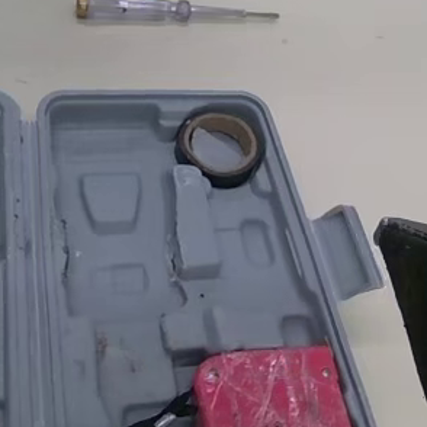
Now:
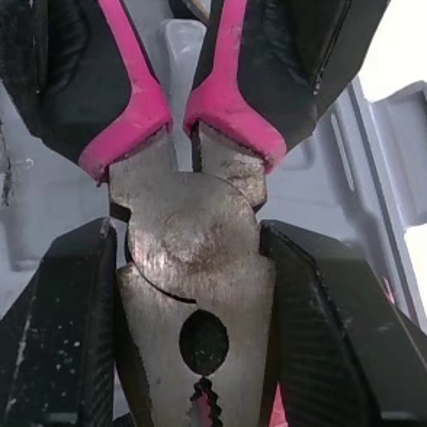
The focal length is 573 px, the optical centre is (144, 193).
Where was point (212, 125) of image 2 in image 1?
moved
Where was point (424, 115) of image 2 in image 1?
[344, 225]
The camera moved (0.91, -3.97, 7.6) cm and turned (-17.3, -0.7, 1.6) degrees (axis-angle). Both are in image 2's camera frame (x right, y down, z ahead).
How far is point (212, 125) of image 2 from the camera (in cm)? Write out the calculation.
Match in image 1: it moved, so can't triangulate
Depth by eye: about 9.2 cm
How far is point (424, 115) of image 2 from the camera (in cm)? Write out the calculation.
Match in image 1: (344, 225)
Lens distortion: too large to triangulate
Depth by eye: about 16.2 cm
